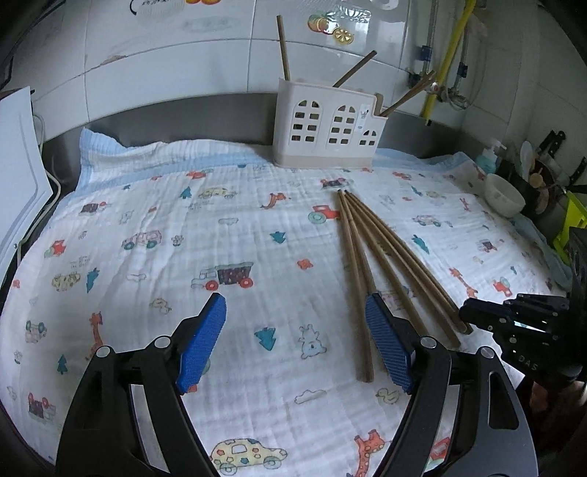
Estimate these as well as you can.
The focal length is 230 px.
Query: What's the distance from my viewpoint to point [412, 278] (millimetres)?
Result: 209
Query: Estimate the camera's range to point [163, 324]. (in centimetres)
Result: 14.6
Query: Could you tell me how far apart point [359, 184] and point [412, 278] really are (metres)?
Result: 0.189
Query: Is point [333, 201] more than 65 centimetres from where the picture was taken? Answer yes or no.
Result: no
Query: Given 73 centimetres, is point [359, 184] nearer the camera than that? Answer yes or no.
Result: yes
